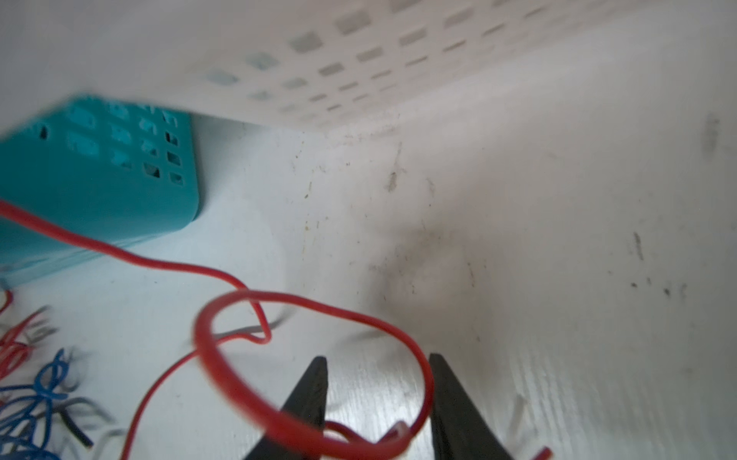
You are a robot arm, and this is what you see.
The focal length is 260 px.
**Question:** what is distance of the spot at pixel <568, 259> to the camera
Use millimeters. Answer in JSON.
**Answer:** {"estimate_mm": 107}

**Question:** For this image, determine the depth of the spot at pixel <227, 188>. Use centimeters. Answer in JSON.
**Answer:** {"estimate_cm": 15.2}

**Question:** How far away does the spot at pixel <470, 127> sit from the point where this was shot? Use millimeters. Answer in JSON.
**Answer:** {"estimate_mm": 120}

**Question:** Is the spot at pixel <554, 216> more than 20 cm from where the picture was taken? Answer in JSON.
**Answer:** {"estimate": false}

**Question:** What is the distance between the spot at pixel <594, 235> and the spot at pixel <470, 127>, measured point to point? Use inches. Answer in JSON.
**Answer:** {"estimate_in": 2.6}

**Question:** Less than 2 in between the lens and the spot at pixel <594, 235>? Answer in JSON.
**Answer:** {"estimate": false}

